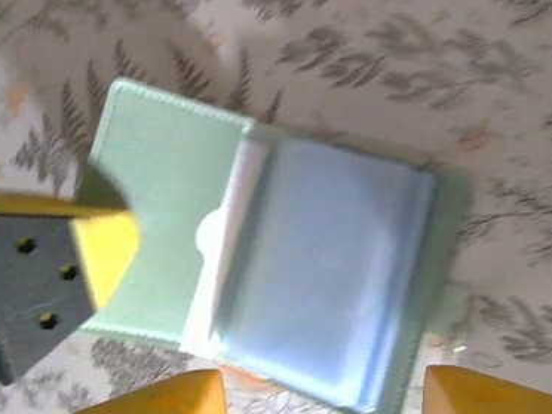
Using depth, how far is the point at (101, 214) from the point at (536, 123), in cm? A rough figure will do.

17 cm

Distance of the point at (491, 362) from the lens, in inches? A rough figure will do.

Around 8 in.

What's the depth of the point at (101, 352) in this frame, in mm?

Its depth is about 288 mm.

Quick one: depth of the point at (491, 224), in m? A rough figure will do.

It's roughly 0.22 m from the lens.

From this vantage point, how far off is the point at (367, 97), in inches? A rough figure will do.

The point at (367, 97) sits about 9 in away.

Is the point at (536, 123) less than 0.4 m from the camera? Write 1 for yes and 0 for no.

1

